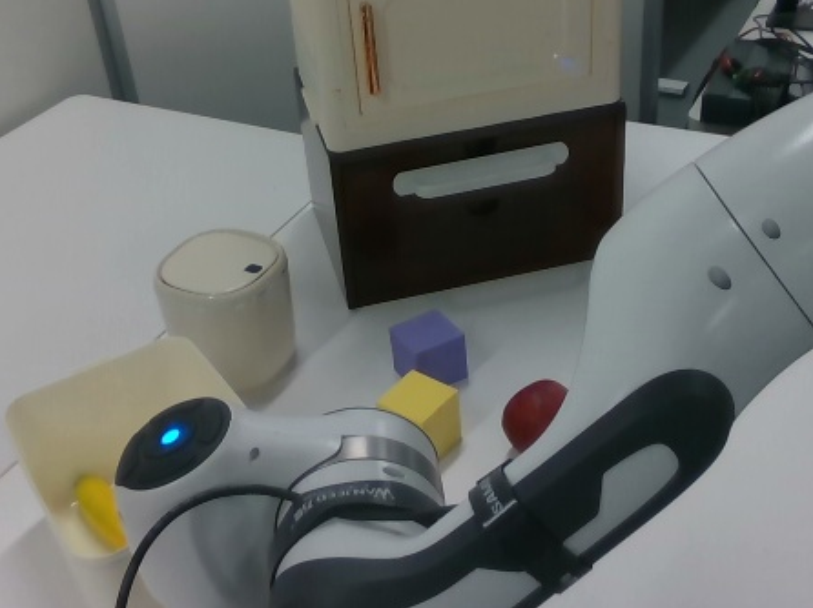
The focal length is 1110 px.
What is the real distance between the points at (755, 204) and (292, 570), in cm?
28.4
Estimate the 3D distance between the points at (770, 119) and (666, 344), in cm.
12.6
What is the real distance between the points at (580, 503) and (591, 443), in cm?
2.9
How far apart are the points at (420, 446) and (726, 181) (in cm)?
22.5
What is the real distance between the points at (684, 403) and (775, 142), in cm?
13.0
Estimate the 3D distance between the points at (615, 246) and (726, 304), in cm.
6.5
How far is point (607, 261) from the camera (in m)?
0.551
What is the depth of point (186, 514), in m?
0.575
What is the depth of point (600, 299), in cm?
53.9
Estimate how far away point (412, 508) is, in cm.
57.2
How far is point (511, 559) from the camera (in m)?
0.509
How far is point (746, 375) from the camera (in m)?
0.520
